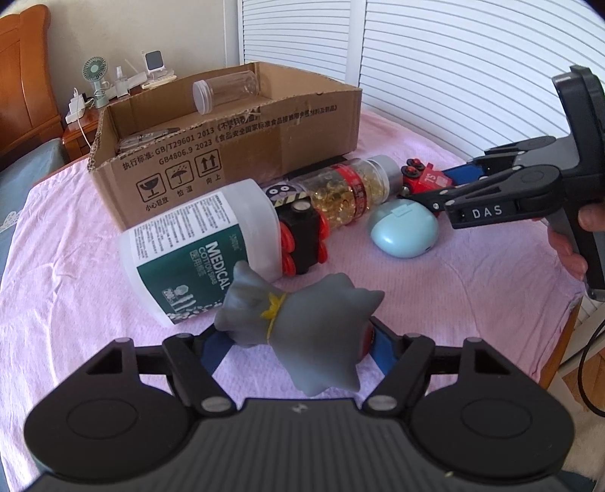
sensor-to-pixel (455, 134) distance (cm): 46.6
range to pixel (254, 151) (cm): 22.1
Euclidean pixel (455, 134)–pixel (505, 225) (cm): 34.0
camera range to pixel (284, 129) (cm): 22.2
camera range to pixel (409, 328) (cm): 15.9
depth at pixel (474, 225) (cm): 15.7
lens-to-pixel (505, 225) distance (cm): 22.5
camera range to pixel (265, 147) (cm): 22.4
